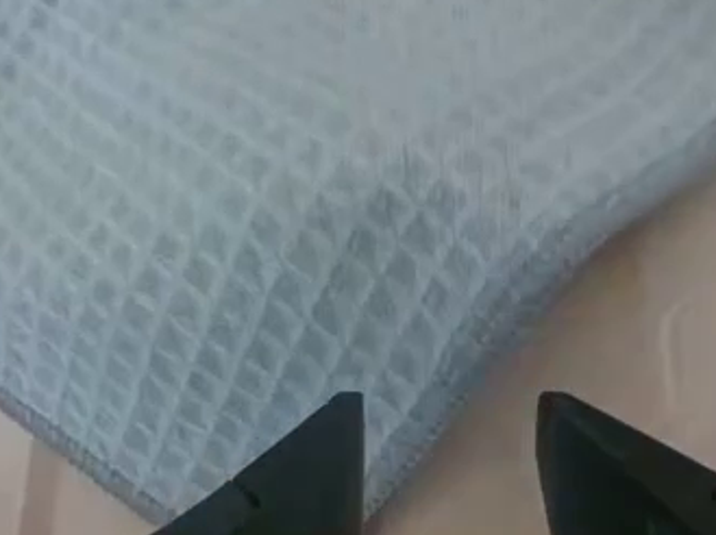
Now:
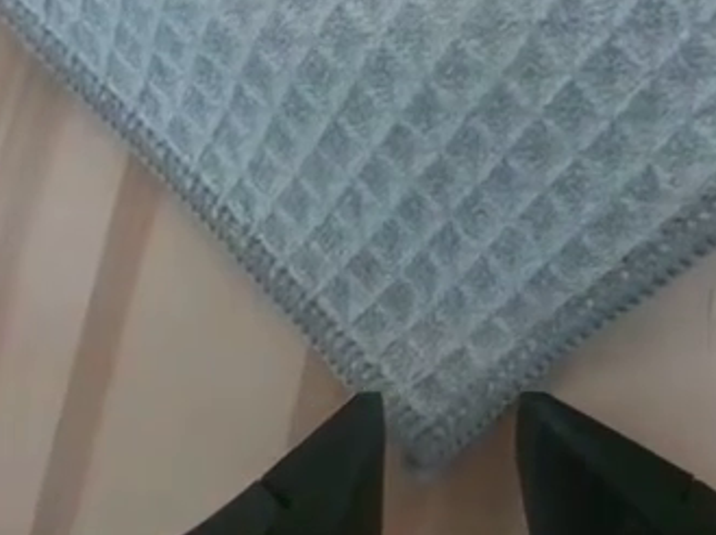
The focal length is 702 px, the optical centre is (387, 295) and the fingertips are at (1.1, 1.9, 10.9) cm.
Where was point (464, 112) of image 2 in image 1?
[239, 357]
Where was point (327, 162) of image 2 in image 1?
[151, 407]
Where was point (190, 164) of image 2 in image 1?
[51, 420]
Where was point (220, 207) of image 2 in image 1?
[82, 451]
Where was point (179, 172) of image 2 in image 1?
[45, 427]
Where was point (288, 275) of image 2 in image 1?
[147, 495]
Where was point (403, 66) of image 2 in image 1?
[184, 332]
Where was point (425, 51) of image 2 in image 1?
[197, 320]
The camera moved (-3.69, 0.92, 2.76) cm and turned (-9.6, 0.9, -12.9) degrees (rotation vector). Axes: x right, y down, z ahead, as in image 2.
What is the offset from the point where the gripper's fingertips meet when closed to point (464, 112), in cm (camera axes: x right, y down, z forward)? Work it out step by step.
In image 1: (239, 357)
Lens distortion: small
Without the rotation = (239, 357) rotated by (9.6, -0.9, 12.9) degrees = (230, 204)
Disparity in x = 230 - 464 = -234 px
Pixels from centre = 230 - 387 = -157 px
Depth = (focal length · move right - pixels from centre · move ahead) / disparity = (702 · (-3.69) - (-157) · 2.76) / (-234) = (-2590.38 - (-433.32)) / (-234) = -2157.06 / (-234) = 9.2 cm
Right of the camera = (x - centre x) · depth / focal length = (464 - 387) · 9.2 / 702 = 1.0 cm
Down from the camera = (y - centre y) · depth / focal length = (112 - 295) · 9.2 / 702 = -2.4 cm
From the fingertips = (right, down, depth) - fingertips = (1.0, -2.4, 9.2) - (1.1, 1.9, 10.9) = (-0.1, -4.3, -1.7) cm
Between the fingers? no
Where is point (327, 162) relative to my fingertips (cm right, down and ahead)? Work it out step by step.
In image 1: (151, 407)
Lens distortion: small
Without the rotation = (151, 407) rotated by (9.6, -0.9, 12.9) degrees = (134, 233)
Disparity in x = 134 - 327 = -193 px
Pixels from centre = 134 - 387 = -253 px
Depth = (focal length · move right - pixels from centre · move ahead) / disparity = (702 · (-3.69) - (-253) · 2.76) / (-193) = (-2590.38 - (-698.28)) / (-193) = -1892.1 / (-193) = 9.8 cm
Right of the camera = (x - centre x) · depth / focal length = (327 - 387) · 9.8 / 702 = -0.8 cm
Down from the camera = (y - centre y) · depth / focal length = (162 - 295) · 9.8 / 702 = -1.9 cm
From the fingertips = (right, down, depth) - fingertips = (-0.8, -1.9, 9.8) - (1.1, 1.9, 10.9) = (-1.9, -3.8, -1.1) cm
Between the fingers? no
